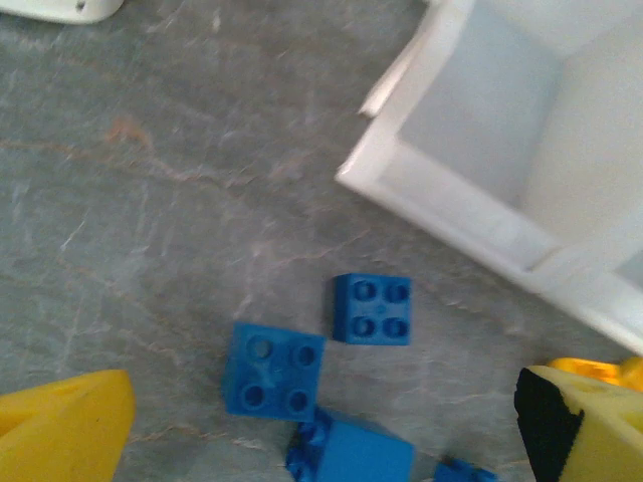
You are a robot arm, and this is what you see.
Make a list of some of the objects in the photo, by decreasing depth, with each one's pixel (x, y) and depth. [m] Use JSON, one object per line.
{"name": "white plastic object", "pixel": [508, 132], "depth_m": 0.242}
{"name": "blue toy block", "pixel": [372, 309], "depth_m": 0.180}
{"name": "blue toy block", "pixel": [334, 447], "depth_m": 0.153}
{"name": "blue toy block", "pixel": [270, 373], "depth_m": 0.143}

